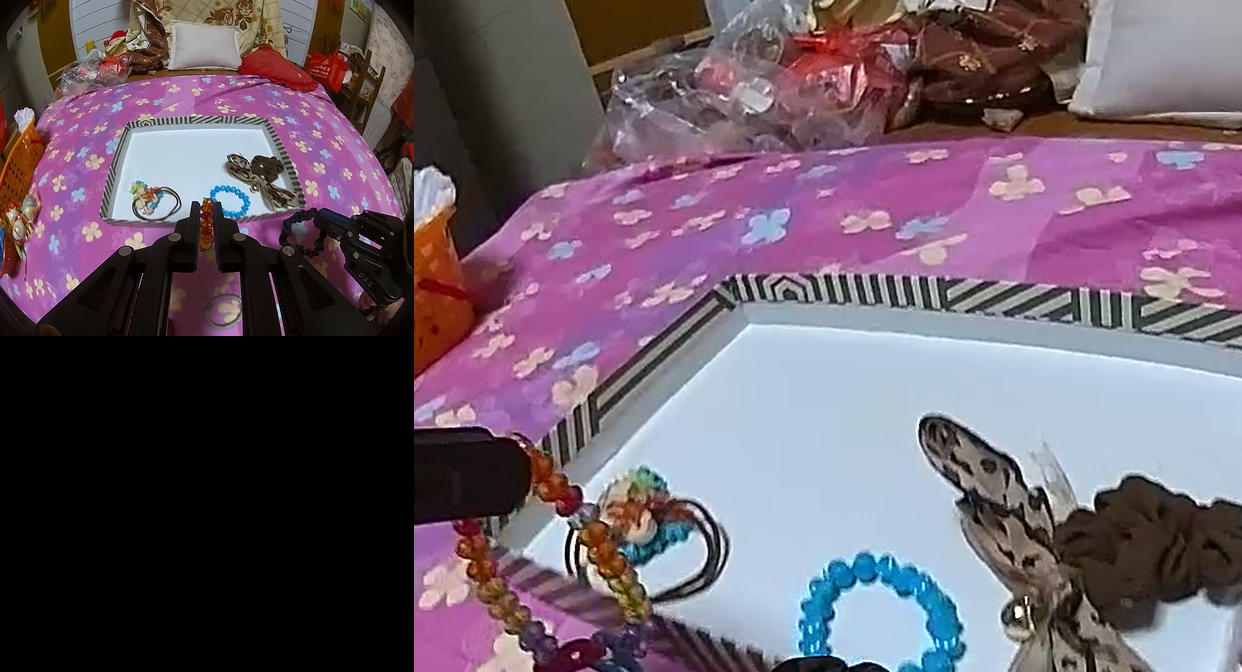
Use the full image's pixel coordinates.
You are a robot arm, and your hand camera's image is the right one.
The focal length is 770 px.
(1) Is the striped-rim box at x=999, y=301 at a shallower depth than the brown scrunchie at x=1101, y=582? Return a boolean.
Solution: false
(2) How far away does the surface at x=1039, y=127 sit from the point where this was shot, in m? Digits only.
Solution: 0.871
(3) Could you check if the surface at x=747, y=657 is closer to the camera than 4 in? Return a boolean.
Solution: false
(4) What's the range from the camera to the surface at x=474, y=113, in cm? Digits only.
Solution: 174.3
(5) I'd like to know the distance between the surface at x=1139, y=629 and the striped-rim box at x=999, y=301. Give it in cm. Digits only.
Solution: 19.4
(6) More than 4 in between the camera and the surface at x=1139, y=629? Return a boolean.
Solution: true
